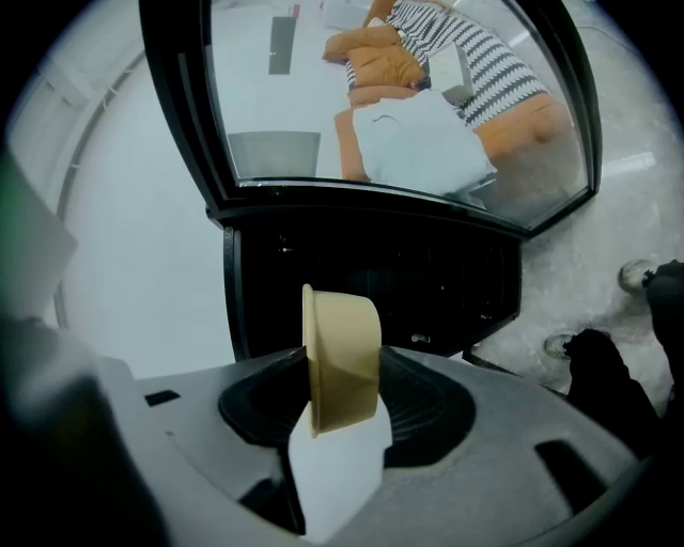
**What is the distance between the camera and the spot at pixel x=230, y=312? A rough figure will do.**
approximately 24 cm

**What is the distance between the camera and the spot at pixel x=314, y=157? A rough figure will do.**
approximately 18 cm

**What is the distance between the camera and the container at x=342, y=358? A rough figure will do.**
approximately 9 cm

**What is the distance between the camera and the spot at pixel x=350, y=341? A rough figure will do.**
approximately 9 cm

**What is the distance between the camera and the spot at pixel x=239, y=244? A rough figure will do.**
approximately 24 cm

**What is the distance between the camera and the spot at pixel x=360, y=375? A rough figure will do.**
approximately 9 cm

